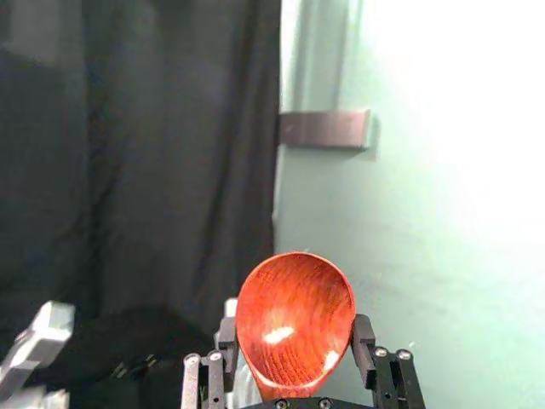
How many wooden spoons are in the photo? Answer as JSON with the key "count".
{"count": 1}
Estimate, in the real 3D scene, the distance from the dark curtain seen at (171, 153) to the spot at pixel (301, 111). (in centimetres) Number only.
36.3
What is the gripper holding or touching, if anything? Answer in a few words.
A reddish-brown wooden spoon
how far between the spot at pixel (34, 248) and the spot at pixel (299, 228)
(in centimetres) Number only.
62.9
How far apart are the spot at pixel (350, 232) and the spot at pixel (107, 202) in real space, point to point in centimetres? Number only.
58.6
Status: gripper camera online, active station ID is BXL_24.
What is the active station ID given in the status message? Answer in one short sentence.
The active station ID is BXL_24.
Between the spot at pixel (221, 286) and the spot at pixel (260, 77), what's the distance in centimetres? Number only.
60.4
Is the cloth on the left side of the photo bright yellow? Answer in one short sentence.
No, the cloth on the left is black.
